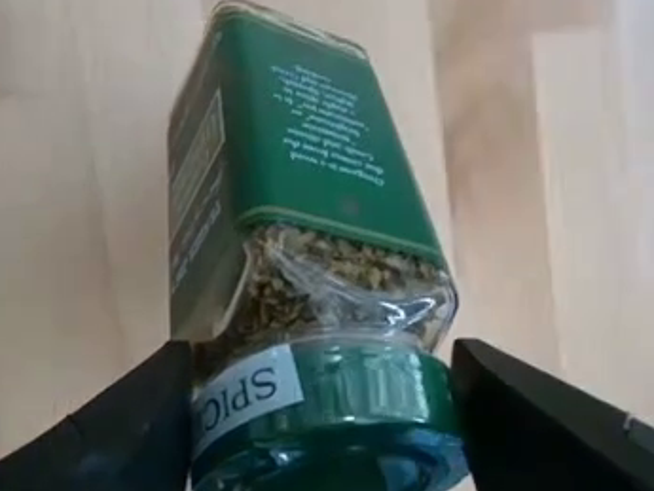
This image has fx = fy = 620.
Input: Measure the straight-line distance from the spot at [289, 207] to the small green-capped spice jar at [302, 253]. Give it in inches. Digits only.
Output: 0.4
Input: What's the distance from my viewpoint to the spot at [419, 107], in inches? Digits only.
Output: 10.3
Input: What depth does the camera see the small green-capped spice jar at [302, 253] at, in inches? Digits only.
Output: 3.8
Input: So how far is the spot at [241, 290] from the spot at [120, 205], in inches? Digits only.
Output: 5.5
Input: Give me the depth of the spot at [120, 207]. Give it in inches. Digits only.
Output: 8.6
